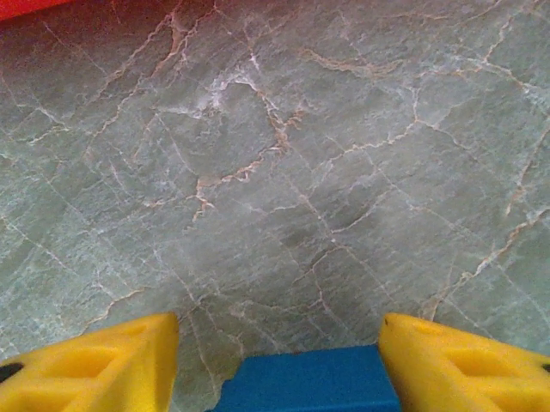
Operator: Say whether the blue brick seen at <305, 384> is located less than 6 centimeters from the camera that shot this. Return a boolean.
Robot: False
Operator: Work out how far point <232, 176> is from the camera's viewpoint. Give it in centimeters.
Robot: Roughly 10 centimeters.
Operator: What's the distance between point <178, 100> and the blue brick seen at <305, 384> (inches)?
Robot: Roughly 4 inches.
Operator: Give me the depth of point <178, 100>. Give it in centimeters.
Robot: Roughly 11 centimeters.
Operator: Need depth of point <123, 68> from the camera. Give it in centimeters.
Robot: Roughly 11 centimeters.
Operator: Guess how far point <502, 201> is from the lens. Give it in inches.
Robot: Roughly 4 inches.
